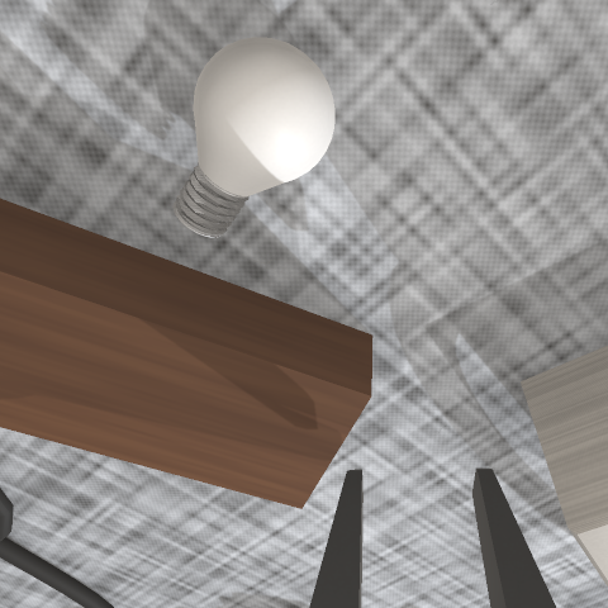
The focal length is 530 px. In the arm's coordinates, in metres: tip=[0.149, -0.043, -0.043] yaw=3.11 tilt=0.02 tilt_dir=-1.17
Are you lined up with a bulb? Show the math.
Bulb: pixel (252, 128)
Going straight down, the gripper lands at: (411, 390)
Error right in the picture ≈ -0.031 m
Error up in the picture ≈ 0.083 m
Picture right, in the arm's axes = (cos(yaw), sin(yaw)) = (cos(3.11), sin(3.11)) = (-1.000, 0.032)
Picture up, in the arm's axes = (-sin(yaw), cos(yaw)) = (-0.032, -1.000)
Move = error right × picture right + error up × picture up = -0.031 × (-1.000, 0.032) + 0.083 × (-0.032, -1.000) = (0.028, -0.084) m
Goal = tip + move = (0.149, -0.043) + (0.028, -0.084) = (0.177, -0.127) m
Length of the move = √(0.028² + (-0.084)²) = 0.089 m
Lined up (within 0.02 m)? 0.089 ≥ 0.02, so no
